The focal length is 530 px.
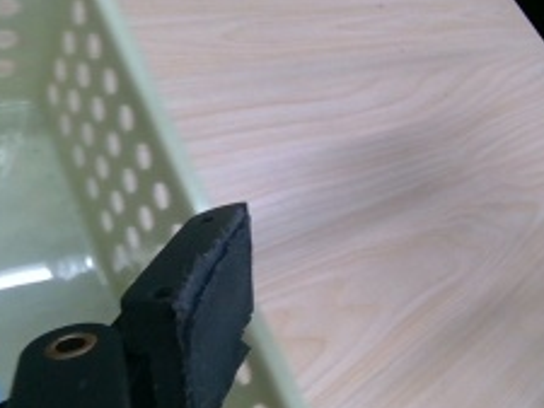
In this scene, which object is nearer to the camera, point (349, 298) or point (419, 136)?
point (349, 298)

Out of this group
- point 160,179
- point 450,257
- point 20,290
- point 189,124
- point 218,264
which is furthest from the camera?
point 450,257

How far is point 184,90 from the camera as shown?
0.293 metres

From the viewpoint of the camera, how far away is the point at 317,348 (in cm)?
25.2

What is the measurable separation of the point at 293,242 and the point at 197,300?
0.661 feet

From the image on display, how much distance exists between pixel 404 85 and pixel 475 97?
0.081 m

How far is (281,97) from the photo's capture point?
323 mm

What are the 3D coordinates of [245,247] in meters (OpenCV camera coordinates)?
(-0.004, 0.008, 0.097)

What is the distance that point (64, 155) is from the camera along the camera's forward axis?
238 mm

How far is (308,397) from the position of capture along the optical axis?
0.238m

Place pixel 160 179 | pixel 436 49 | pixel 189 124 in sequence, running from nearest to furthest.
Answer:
pixel 160 179 → pixel 189 124 → pixel 436 49

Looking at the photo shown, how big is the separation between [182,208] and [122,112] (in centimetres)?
4.4

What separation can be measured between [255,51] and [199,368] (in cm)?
28.1

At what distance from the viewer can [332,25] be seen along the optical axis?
1.246 ft

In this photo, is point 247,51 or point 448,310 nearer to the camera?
point 448,310

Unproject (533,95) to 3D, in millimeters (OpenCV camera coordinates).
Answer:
(251, -106, 473)

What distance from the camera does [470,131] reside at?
1.300 ft

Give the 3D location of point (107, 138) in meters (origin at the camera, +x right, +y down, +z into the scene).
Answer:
(-0.058, -0.023, 0.200)

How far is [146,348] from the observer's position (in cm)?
7.2

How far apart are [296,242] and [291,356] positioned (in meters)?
0.060

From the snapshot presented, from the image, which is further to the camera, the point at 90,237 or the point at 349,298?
the point at 349,298

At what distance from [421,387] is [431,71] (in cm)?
25.7

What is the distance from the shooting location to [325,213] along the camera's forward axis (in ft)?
0.961
